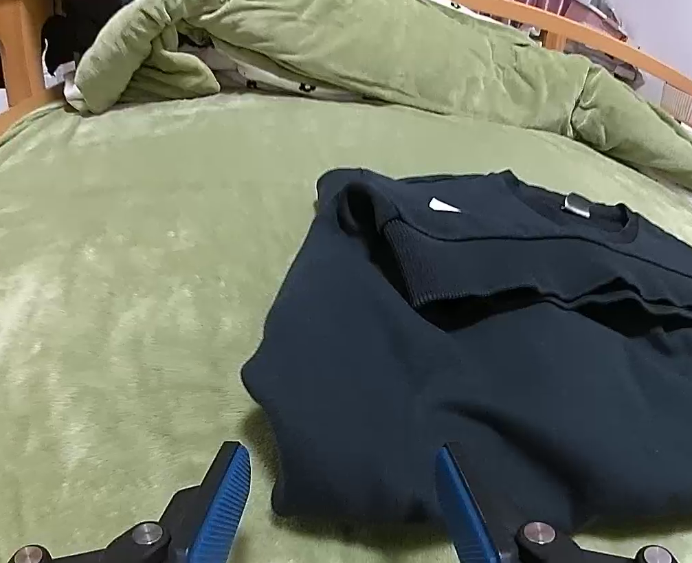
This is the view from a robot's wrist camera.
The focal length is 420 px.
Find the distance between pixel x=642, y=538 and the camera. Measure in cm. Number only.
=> 14.1
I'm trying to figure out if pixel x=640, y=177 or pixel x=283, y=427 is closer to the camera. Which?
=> pixel x=283, y=427
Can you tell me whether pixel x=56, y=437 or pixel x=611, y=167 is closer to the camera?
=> pixel x=56, y=437
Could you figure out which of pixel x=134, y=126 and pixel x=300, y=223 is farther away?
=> pixel x=134, y=126
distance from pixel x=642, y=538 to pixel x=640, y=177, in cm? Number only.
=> 66.1
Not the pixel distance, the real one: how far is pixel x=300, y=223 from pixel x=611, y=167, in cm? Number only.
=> 57.5
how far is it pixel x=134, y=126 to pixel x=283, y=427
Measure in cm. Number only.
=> 55.3
